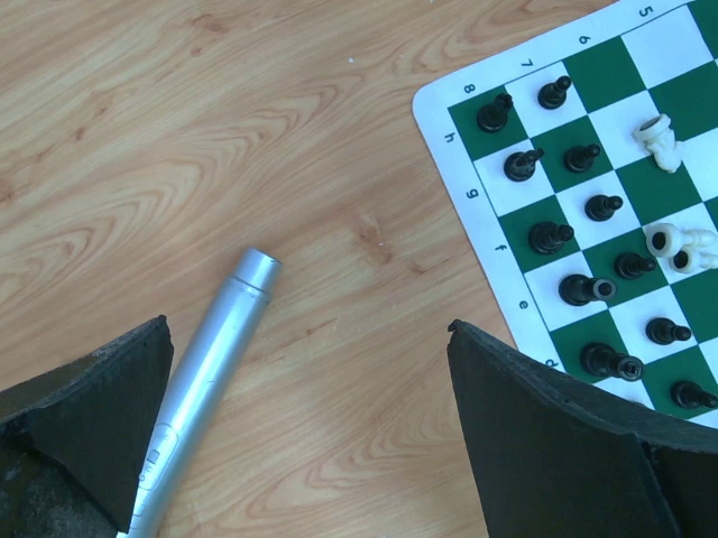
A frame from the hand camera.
In gripper-forward terms, how far away is the silver pen from the tips? (Unit: cm)
~6.1 centimetres
right of the claw: the board seen at <677, 58>?
Yep
Which way is the silver pen from the gripper, left or right?
Left
How far past the fingertips, in the pointing direction, is the board seen at <677, 58>? (Unit: cm)
~19.9 centimetres
